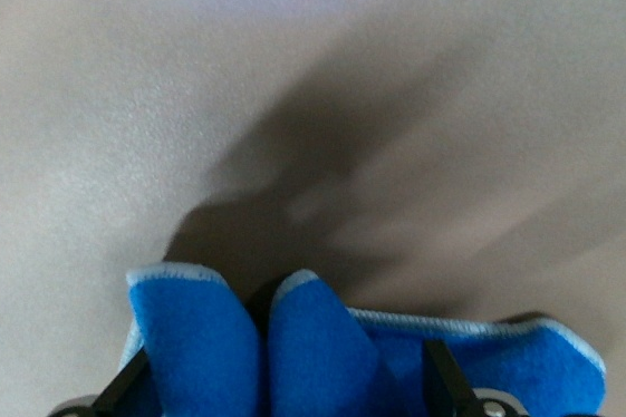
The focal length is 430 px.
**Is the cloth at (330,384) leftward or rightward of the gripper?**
Right

